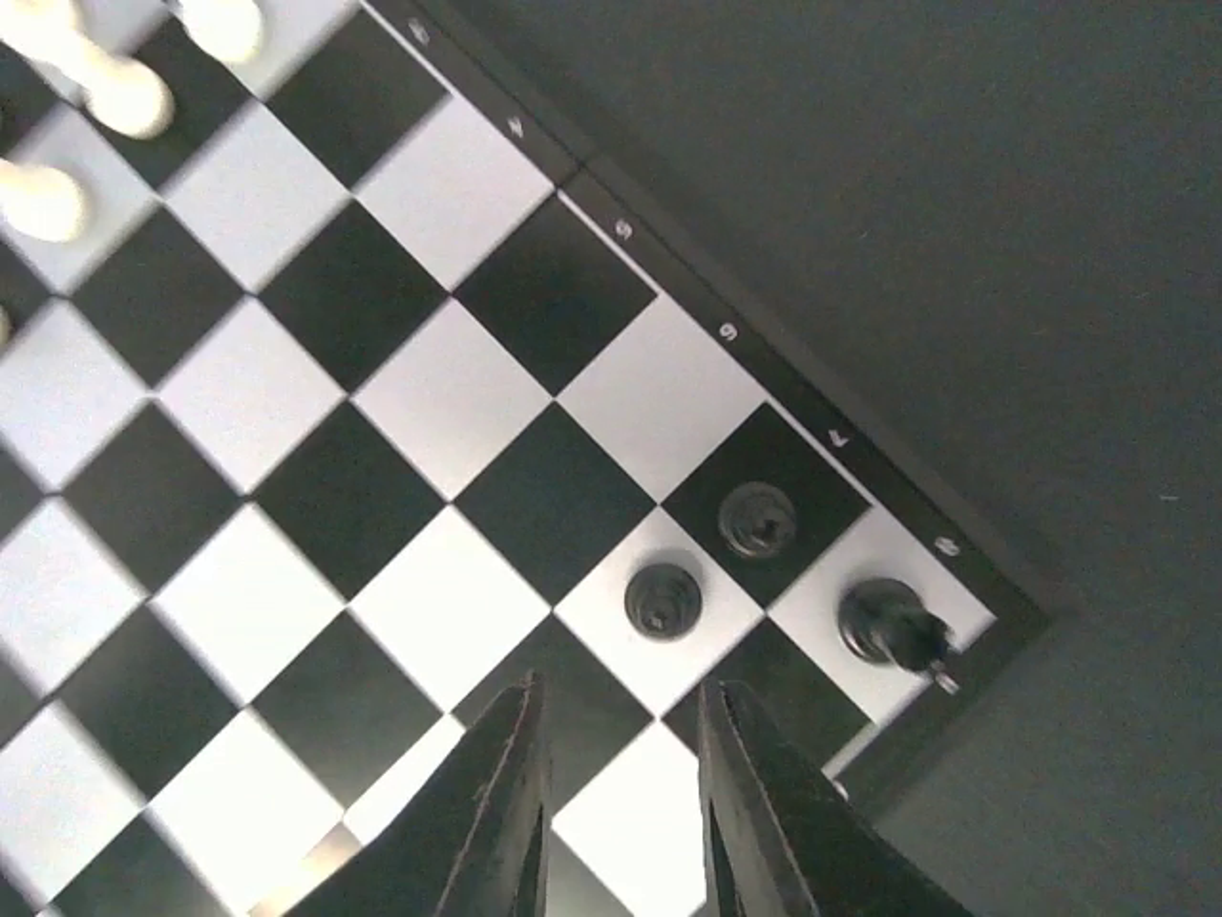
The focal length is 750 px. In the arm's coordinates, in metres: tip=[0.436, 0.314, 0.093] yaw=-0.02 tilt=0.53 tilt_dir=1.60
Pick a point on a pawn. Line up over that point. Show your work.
Pawn: pixel (44, 205)
Going straight down, the gripper lands at: (632, 641)
Error right in the image ≈ -0.128 m
Error up in the image ≈ 0.095 m
Image right, in the arm's axes = (cos(yaw), sin(yaw)) = (cos(-0.02), sin(-0.02)) = (1.000, -0.020)
Image up, in the arm's axes = (-sin(yaw), cos(yaw)) = (0.020, 1.000)
Move = error right × image right + error up × image up = -0.128 × (1.000, -0.020) + 0.095 × (0.020, 1.000) = (-0.126, 0.098) m
Goal = tip + move = (0.436, 0.314) + (-0.126, 0.098) = (0.310, 0.412) m
Distance to move = √((-0.126)² + 0.098²) = 0.160 m
Lined up already (within 0.02 m)? 0.160 ≥ 0.02, so no
